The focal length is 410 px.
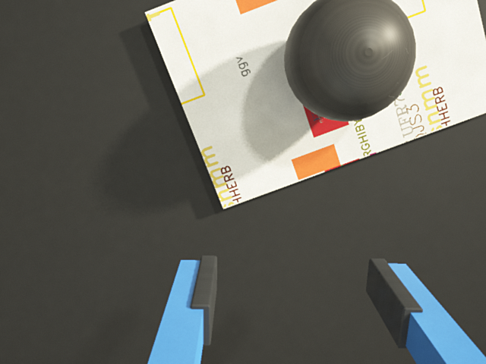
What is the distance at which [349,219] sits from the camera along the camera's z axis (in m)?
0.28

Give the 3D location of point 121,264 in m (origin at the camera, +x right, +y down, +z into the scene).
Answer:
(-0.084, 0.058, 0.283)

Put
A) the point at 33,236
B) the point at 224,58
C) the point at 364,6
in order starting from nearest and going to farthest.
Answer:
the point at 364,6
the point at 224,58
the point at 33,236

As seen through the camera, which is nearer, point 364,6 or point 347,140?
point 364,6

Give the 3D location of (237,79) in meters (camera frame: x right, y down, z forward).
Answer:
(-0.003, -0.062, 0.249)

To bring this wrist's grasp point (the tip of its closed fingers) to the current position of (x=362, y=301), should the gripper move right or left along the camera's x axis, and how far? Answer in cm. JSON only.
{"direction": "right", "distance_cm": 6.6}

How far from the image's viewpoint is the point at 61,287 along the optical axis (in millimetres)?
285

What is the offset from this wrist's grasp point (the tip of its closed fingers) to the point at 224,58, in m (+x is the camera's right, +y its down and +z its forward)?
(-0.031, -0.113, 0.075)

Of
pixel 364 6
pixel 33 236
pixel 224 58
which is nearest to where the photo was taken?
pixel 364 6

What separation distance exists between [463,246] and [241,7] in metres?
0.22

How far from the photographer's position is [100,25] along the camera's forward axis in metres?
0.25

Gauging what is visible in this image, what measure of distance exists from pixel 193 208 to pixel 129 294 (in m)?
0.08

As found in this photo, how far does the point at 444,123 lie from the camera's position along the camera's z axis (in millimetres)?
259

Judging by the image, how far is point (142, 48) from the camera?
0.828 ft

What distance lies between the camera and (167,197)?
27.4cm

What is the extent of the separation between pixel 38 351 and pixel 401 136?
29.3 centimetres

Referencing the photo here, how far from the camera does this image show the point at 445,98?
255 millimetres

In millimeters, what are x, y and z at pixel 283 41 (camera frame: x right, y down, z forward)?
(24, -84, 245)

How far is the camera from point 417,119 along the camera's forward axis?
25.8cm

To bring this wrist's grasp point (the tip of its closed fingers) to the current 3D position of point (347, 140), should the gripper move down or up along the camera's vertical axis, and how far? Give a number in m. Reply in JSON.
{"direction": "up", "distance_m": 0.065}

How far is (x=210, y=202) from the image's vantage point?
0.28 meters

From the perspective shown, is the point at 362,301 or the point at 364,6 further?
the point at 362,301

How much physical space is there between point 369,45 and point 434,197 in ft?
0.47

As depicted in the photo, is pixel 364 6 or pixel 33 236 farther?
pixel 33 236

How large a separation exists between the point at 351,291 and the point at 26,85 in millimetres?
256

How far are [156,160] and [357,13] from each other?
150 mm

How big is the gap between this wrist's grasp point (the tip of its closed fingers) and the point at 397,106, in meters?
0.14
